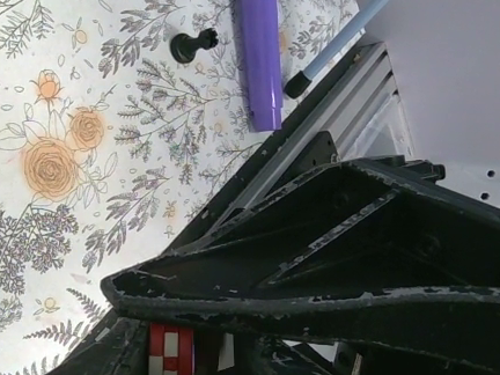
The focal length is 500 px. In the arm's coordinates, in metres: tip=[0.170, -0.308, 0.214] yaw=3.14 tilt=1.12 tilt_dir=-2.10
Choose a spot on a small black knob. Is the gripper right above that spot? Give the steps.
Small black knob: at (185, 45)
Spot straight below the gripper: (193, 310)
Offset right in the picture: about 0.176 m
Offset up in the picture: about 0.191 m
Picture right, in the arm's axes = (cos(yaw), sin(yaw)) = (cos(3.14), sin(3.14)) = (-1.000, 0.002)
Picture up, in the arm's axes = (-sin(yaw), cos(yaw)) = (-0.002, -1.000)
Move = offset right * picture right + offset up * picture up = 0.176 * (-1.000, 0.002) + 0.191 * (-0.002, -1.000) = (-0.176, -0.191) m
New position = tip + move = (0.170, -0.308) + (-0.176, -0.191) = (-0.006, -0.499) m
Length of the move = sqrt((-0.176)^2 + (-0.191)^2) = 0.260 m
Lined up (within 0.02 m)? 0.260 >= 0.02, so no
